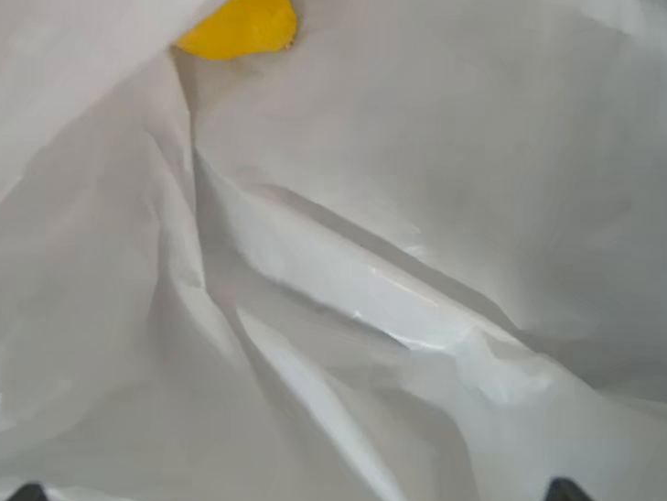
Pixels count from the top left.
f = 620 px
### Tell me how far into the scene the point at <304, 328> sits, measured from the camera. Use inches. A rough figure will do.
10 in

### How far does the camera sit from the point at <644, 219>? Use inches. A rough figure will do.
8 in

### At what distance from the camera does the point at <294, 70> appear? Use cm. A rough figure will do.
25 cm

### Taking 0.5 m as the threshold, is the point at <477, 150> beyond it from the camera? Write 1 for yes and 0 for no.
0

